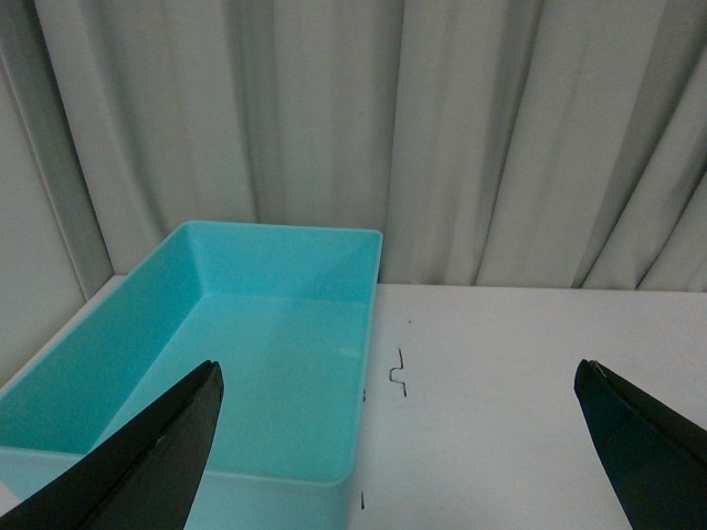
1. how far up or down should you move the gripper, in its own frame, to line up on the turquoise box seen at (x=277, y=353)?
down: 250 mm
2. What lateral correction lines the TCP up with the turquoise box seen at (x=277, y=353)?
left: 91 mm
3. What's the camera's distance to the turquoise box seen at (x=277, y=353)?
482 mm
